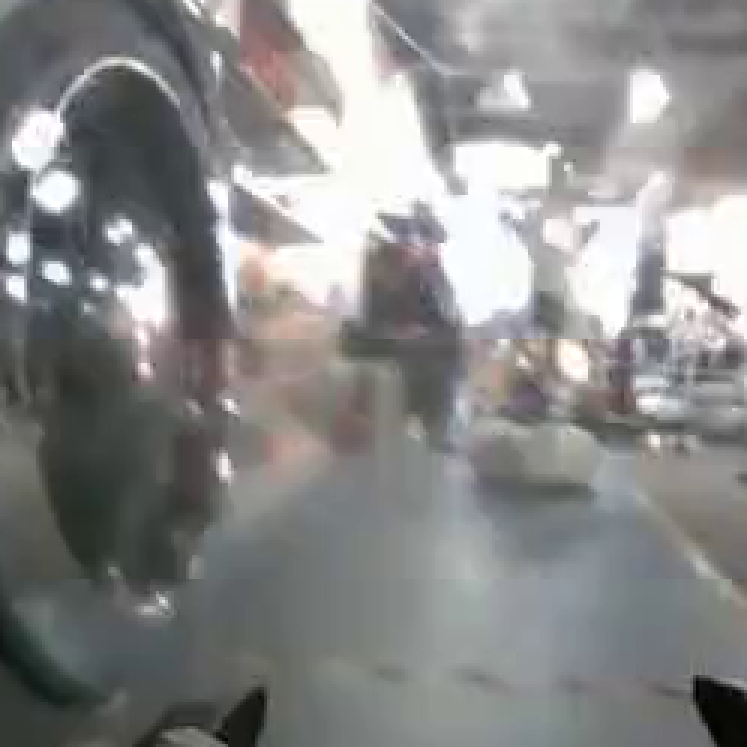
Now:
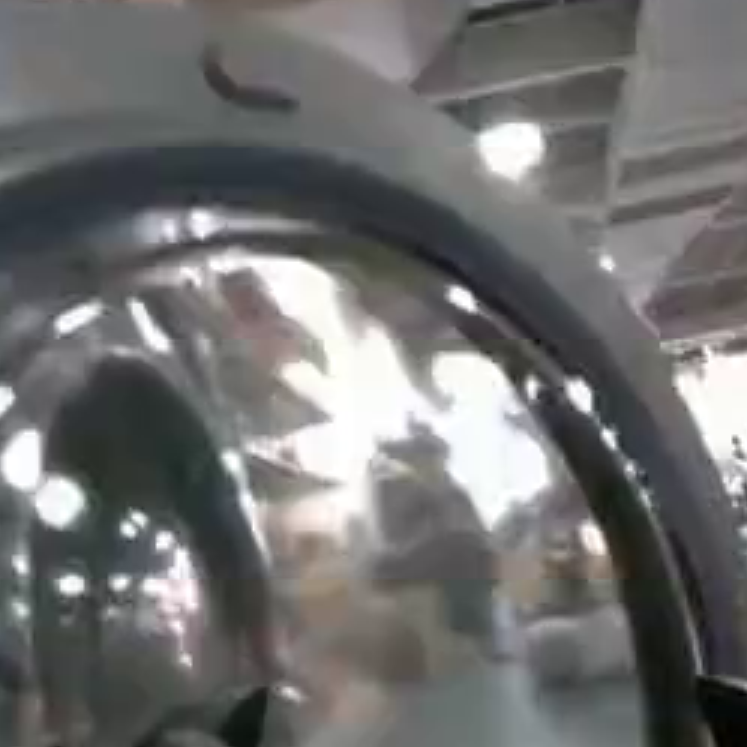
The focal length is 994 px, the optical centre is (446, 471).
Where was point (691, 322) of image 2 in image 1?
[718, 169]
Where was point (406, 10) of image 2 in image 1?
out of view
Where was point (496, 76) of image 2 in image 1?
out of view
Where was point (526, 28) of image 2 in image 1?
out of view
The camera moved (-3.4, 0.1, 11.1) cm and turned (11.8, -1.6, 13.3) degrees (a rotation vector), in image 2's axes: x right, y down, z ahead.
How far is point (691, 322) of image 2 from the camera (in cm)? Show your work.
Same point in image 1: (718, 169)
Lens distortion: small
With the camera's turn undone = (718, 169) rotated by (-11.8, 1.6, -13.3) degrees = (684, 325)
Shift in x = 684 − 691 = -7 px, too small to triangulate
Depth by eye ≈ 843.3 cm
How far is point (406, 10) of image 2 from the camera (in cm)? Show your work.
Same point in image 1: out of view, so can't triangulate
Depth by eye ≈ 517.1 cm
